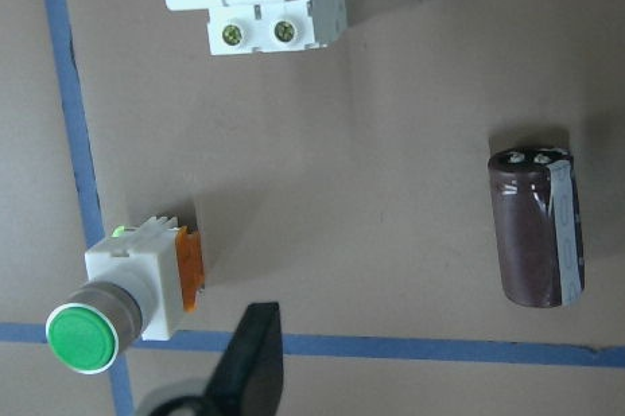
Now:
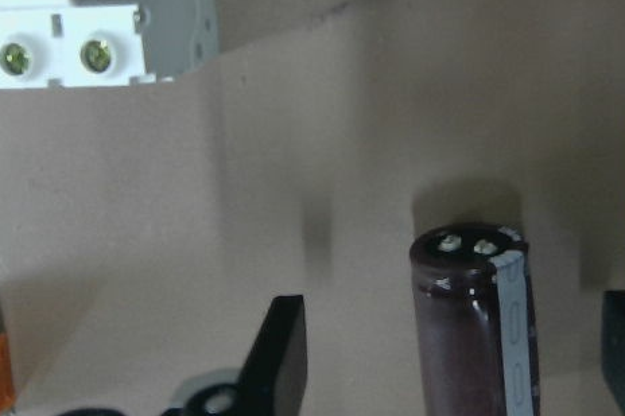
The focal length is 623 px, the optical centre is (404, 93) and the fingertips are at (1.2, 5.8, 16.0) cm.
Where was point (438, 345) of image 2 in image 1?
[510, 225]
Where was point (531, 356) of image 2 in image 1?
[577, 235]
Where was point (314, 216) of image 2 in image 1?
[416, 143]
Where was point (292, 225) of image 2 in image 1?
[400, 150]
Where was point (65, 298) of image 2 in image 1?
[240, 204]
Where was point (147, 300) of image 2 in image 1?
[298, 206]
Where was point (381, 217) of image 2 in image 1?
[465, 143]
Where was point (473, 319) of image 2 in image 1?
[534, 206]
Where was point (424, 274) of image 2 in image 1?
[498, 177]
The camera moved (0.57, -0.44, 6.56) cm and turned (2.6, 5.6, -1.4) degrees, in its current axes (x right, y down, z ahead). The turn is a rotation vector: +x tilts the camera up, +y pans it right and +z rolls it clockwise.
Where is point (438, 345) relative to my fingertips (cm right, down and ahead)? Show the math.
Match in image 1: (510, 225)
Lens distortion: small
With the camera's turn undone = (510, 225) rotated by (-2.6, -5.6, 1.4) degrees = (445, 255)
Parallax in y = 255 − 345 = -90 px
Pixels from centre = 255 − 93 = 162 px
Depth = (focal length × move down − pixels from centre × move ahead) ÷ parallax = (623 × (-0.44) − 162 × 6.56) ÷ (-90) = (-274.12 − 1062.72) ÷ (-90) = -1336.84 ÷ (-90) = 14.9 cm
Right of the camera = (x − centre x) × depth ÷ focal length = (438 − 404) × 14.9 ÷ 623 = 0.8 cm
Down from the camera = (y − centre y) × depth ÷ focal length = (345 − 93) × 14.9 ÷ 623 = 6.0 cm
Offset = (right, down, depth) − fingertips = (0.8, 6.0, 14.9) − (1.2, 5.8, 16.0) = (-0.4, 0.2, -1.1) cm
Between the fingers? yes
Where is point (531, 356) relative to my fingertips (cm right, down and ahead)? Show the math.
Match in image 1: (577, 235)
Lens distortion: small
With the camera's turn undone = (577, 235) rotated by (-2.6, -5.6, 1.4) degrees = (511, 265)
Parallax in y = 265 − 356 = -91 px
Pixels from centre = 265 − 93 = 172 px
Depth = (focal length × move down − pixels from centre × move ahead) ÷ parallax = (623 × (-0.44) − 172 × 6.56) ÷ (-91) = (-274.12 − 1128.32) ÷ (-91) = -1402.44 ÷ (-91) = 15.4 cm
Right of the camera = (x − centre x) × depth ÷ focal length = (531 − 404) × 15.4 ÷ 623 = 3.1 cm
Down from the camera = (y − centre y) × depth ÷ focal length = (356 − 93) × 15.4 ÷ 623 = 6.5 cm
Offset = (right, down, depth) − fingertips = (3.1, 6.5, 15.4) − (1.2, 5.8, 16.0) = (1.9, 0.7, -0.6) cm
Between the fingers? yes
